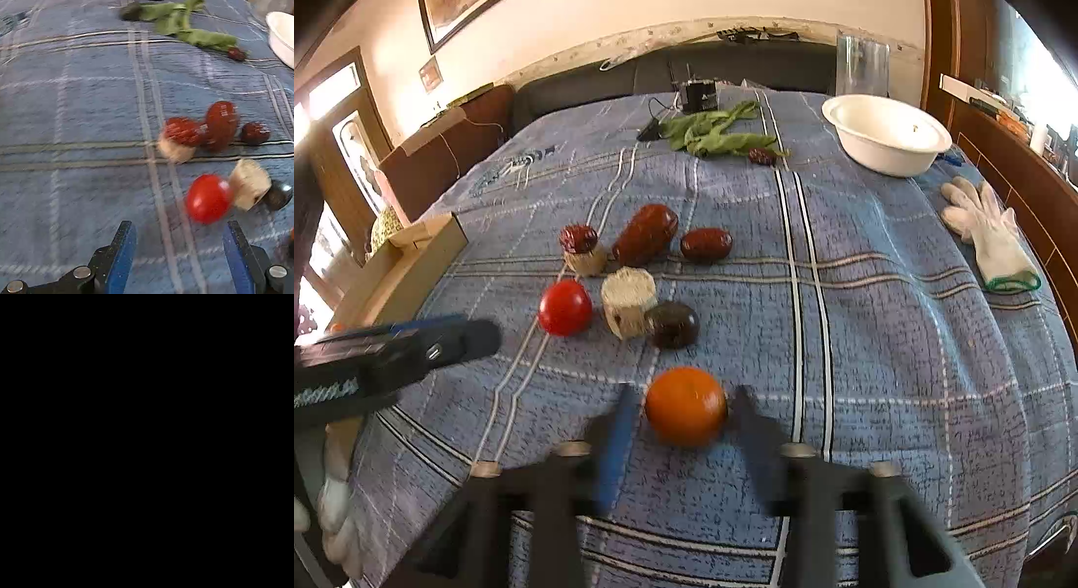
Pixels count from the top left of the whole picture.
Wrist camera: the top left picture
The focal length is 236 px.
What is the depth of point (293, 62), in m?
0.317
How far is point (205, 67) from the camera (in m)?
0.244
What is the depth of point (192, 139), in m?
0.157
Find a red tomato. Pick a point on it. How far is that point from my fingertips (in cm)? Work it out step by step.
Where the fingertips would meet: at (179, 226), depth ≈ 13.1 cm
Red tomato: at (206, 199), depth ≈ 14.2 cm
Forward = object depth - fingertip depth = 14.2 - 13.1 = 1.1 cm
Right of the fingertips ≈ 1.6 cm
Down from the fingertips ≈ -1.4 cm
Straight-line distance = sqrt(forward^2 + right^2 + down^2) = sqrt(1.1^2 + 1.6^2 + (-1.4)^2) = 2.4 cm
